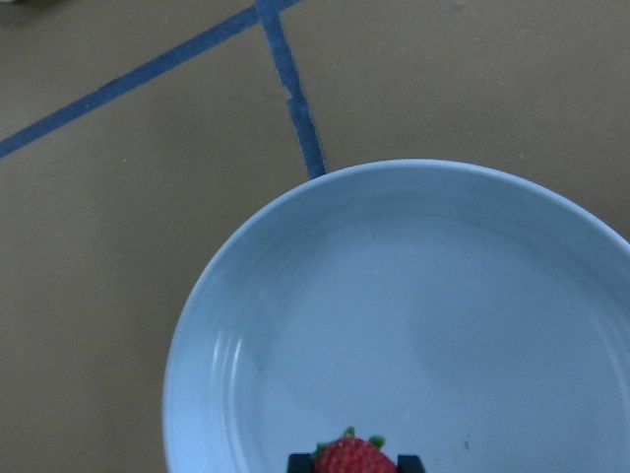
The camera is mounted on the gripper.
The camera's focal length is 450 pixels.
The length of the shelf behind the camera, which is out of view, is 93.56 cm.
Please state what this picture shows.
The picture shows a pale round plate on a brownish surface marked with blue lines, with a red object bearing bits of green at the bottom edge.

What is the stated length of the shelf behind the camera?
The stated length of the shelf is 93.56 cm.

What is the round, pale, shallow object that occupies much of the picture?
It is a plate.

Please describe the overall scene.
A pale, round dish rests on a brownish surface crossed by blue lines. At the bottom edge of the view, a red item with small green parts appears between two dark tips, which seem to belong to a gripper. The rest of the dish appears empty.

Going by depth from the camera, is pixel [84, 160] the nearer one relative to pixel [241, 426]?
no

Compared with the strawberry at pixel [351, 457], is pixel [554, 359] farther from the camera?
yes

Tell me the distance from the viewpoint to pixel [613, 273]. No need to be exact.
approximately 6 in

